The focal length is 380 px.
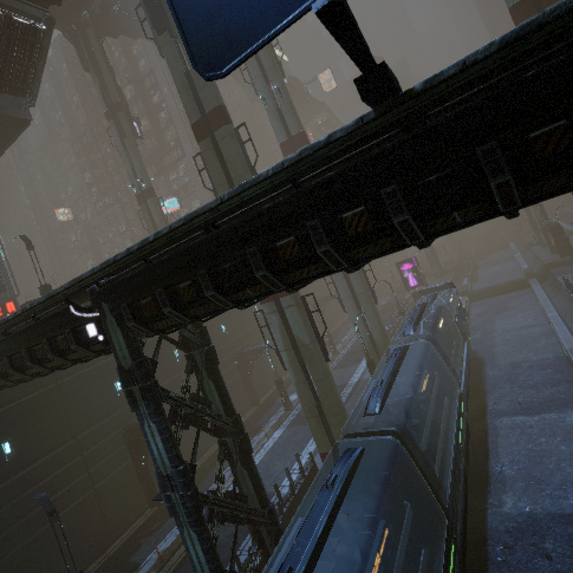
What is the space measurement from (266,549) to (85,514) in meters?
12.7

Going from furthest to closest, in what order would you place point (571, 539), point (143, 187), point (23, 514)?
1. point (143, 187)
2. point (23, 514)
3. point (571, 539)

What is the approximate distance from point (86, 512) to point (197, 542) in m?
13.6

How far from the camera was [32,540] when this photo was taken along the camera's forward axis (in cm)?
1767

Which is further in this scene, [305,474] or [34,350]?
[305,474]

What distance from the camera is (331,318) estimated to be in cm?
5365

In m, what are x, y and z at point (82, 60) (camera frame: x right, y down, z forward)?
(-20.16, -22.25, 33.73)

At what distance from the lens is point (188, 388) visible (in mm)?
12114

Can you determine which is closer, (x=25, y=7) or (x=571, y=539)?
(x=571, y=539)

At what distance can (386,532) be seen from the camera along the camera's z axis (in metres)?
9.27

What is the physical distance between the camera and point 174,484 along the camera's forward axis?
406 inches

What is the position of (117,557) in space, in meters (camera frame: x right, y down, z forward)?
(-8.61, 13.53, 19.58)

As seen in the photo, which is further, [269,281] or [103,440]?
[103,440]

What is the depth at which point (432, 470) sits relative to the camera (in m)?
14.9

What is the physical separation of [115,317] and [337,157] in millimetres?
6685

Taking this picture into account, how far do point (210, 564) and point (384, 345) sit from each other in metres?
20.3

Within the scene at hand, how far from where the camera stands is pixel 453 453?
15215mm

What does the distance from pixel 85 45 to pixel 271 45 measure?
2003 centimetres

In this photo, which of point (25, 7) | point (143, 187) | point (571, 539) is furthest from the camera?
point (143, 187)

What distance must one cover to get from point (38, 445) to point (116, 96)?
30948mm

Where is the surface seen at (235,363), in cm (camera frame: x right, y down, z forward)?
(-457, 655, 3330)

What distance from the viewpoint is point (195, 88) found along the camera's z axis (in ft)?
59.8

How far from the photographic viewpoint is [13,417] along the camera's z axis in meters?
18.1
